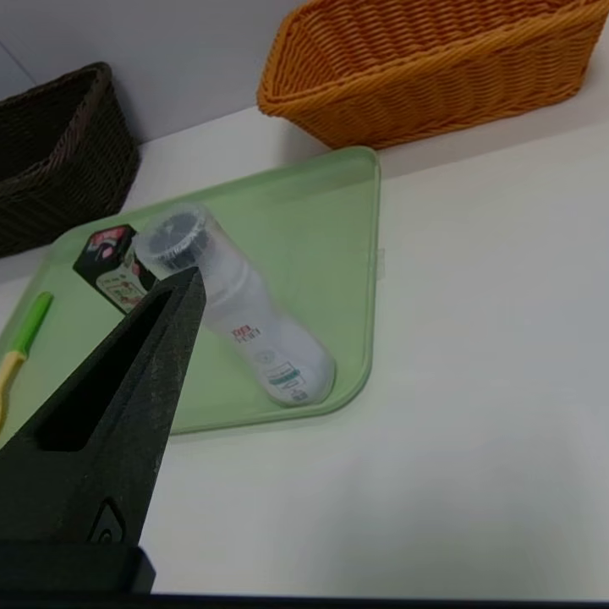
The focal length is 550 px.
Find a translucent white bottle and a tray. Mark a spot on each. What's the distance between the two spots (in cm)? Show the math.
Translucent white bottle: pixel (182, 242), depth ≈ 24.1 cm
Tray: pixel (295, 212), depth ≈ 47.4 cm
Offset across the image ≈ 5.7 cm
Depth offset = 47.4 - 24.1 = 23.3 cm
Total distance = sqrt(offset across the image^2 + depth offset^2) = sqrt(5.7^2 + 23.3^2) = 24.0 cm
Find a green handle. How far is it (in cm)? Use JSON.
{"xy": [32, 322], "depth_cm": 50.5}
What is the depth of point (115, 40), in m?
0.59
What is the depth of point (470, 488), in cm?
28.1
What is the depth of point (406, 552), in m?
0.27
